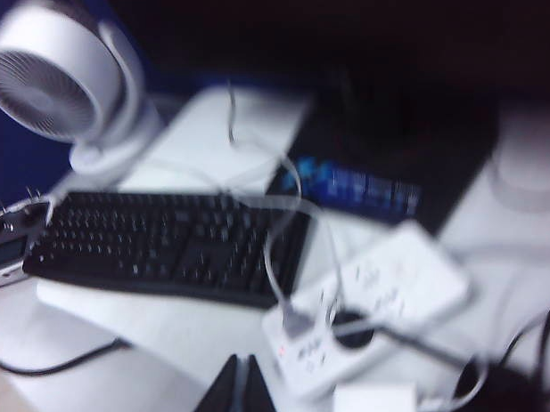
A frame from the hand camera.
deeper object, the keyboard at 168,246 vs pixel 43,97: pixel 43,97
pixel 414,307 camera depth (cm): 35.7
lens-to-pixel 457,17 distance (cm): 31.0
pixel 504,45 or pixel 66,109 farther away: pixel 66,109
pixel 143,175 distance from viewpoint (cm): 66.9
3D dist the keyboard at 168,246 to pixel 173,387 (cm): 16.7
